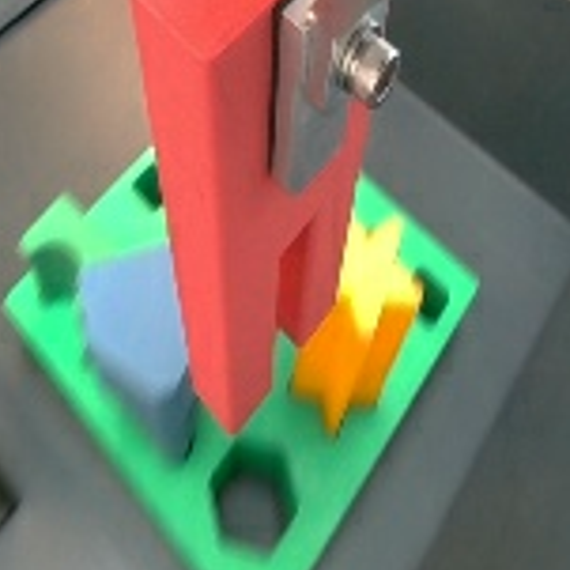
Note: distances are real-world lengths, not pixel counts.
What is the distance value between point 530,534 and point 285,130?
0.30 m

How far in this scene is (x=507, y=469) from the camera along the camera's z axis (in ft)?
1.30

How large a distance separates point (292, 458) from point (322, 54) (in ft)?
0.89

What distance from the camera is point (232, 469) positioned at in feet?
1.25

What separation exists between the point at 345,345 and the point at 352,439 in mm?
79

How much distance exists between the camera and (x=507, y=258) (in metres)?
0.49

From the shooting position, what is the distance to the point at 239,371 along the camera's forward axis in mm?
205

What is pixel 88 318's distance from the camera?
271 mm

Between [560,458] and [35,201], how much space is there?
40.2cm

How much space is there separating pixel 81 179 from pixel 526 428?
363 mm

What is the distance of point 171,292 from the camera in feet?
0.92

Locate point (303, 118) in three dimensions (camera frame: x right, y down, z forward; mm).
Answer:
(4, -27, 128)

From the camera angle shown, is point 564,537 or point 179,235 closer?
point 179,235

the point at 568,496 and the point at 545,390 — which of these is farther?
the point at 545,390

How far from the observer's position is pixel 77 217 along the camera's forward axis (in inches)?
13.72

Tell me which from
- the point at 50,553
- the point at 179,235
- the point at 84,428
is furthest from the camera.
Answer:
the point at 84,428

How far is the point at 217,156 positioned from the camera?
0.407 ft

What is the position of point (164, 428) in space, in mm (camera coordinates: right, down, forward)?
(-61, 53, 294)

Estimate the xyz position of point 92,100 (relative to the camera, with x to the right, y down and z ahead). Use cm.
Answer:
(-17.3, -12.5, 50.9)

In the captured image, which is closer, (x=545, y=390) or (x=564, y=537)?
(x=564, y=537)

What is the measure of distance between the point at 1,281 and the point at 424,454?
12.83 inches

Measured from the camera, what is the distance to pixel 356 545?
1.296 feet

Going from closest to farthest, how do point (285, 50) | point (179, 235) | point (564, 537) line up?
point (285, 50)
point (179, 235)
point (564, 537)
